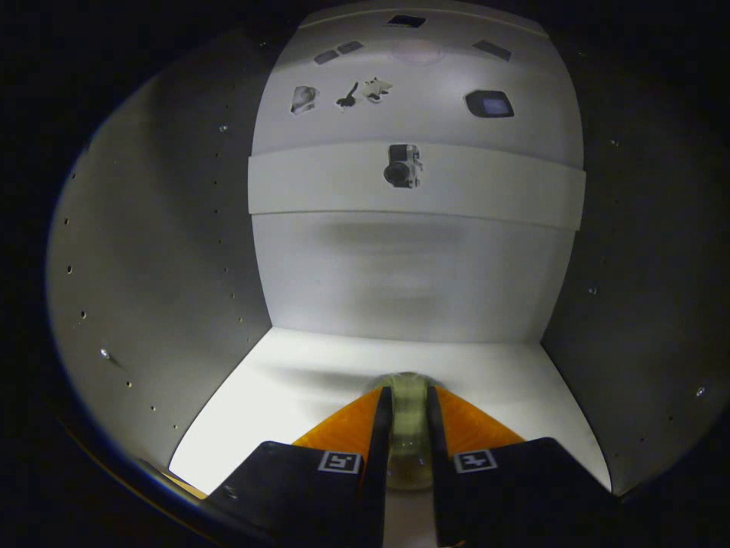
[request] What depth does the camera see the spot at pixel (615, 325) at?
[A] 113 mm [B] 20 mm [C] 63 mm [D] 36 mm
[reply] A
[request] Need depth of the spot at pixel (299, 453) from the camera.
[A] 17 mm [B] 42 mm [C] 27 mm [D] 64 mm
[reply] D
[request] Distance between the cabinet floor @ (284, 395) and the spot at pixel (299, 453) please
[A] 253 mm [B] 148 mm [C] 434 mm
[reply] B
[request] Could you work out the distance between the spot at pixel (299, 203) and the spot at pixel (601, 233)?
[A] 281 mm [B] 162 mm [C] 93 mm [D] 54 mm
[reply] A
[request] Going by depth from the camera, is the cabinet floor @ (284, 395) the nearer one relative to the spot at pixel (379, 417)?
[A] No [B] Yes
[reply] A
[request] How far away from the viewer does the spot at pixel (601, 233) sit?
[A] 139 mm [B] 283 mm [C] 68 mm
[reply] A
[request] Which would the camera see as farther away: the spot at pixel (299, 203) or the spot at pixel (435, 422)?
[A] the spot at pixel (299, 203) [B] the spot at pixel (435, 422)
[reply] A
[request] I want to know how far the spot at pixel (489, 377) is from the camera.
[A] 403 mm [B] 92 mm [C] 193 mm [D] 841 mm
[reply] C
